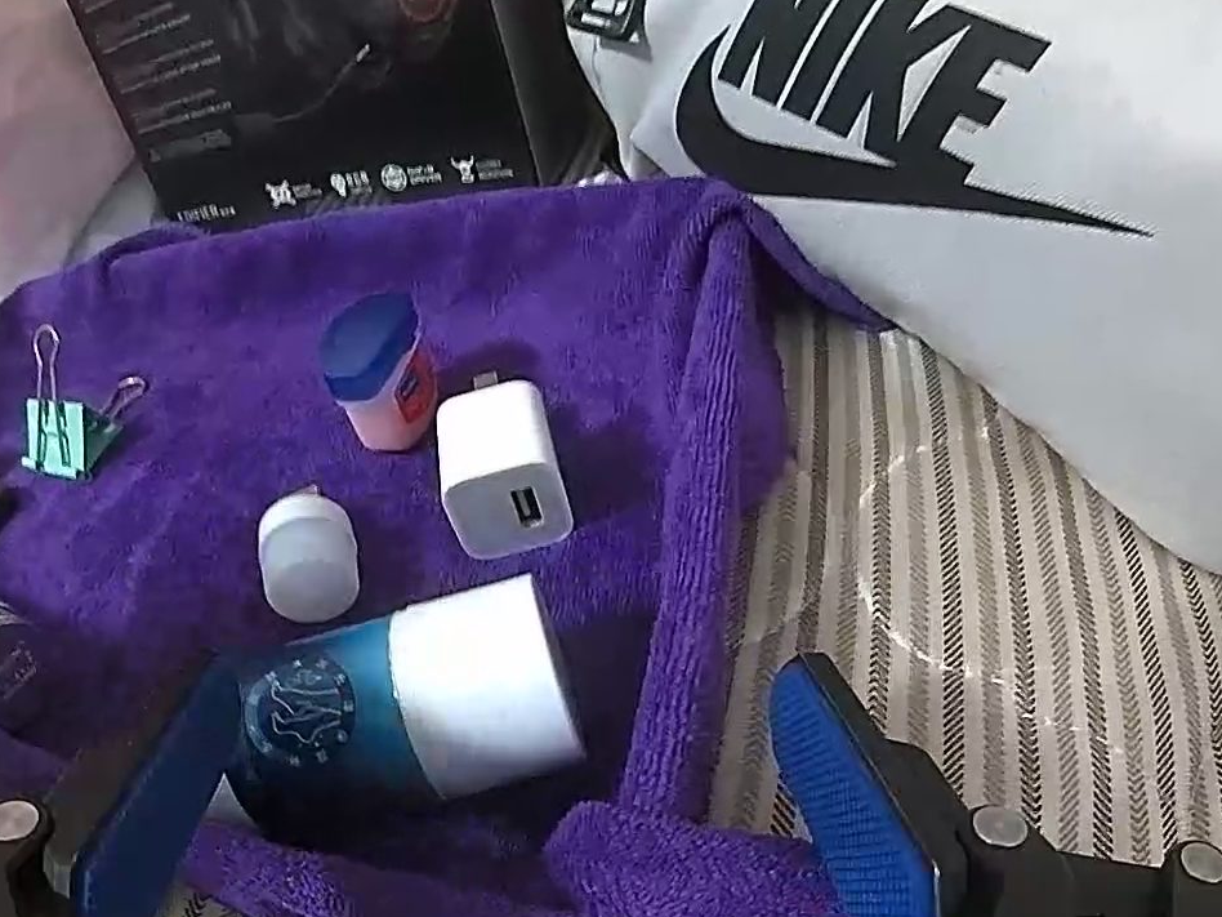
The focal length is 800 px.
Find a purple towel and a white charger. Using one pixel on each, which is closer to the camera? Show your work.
Purple towel: at (585, 884), depth ≈ 9.3 cm
White charger: at (499, 471), depth ≈ 16.5 cm
Compare the depths: 9.3 < 16.5
Answer: purple towel
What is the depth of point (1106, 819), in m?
0.10
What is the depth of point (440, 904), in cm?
9.5
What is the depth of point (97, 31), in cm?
30.6
